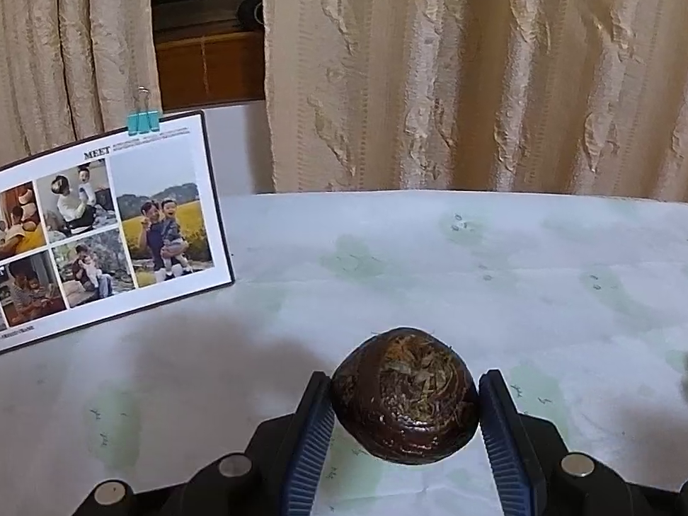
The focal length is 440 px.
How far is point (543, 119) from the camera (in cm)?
66.5
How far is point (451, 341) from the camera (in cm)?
30.3
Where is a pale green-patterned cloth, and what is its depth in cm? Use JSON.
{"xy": [624, 323], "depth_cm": 32.5}
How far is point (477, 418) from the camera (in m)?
0.110
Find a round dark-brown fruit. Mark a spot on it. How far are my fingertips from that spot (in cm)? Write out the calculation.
Where the fingertips would meet: at (405, 385), depth ~ 13.1 cm
Round dark-brown fruit: at (404, 393), depth ~ 10.5 cm
Forward = object depth - fingertip depth = 10.5 - 13.1 = -2.6 cm
Right of the fingertips ~ 0.0 cm
Down from the fingertips ~ -0.5 cm
Straight-line distance = sqrt(forward**2 + right**2 + down**2) = sqrt((-2.6)**2 + 0.0**2 + (-0.5)**2) = 2.6 cm
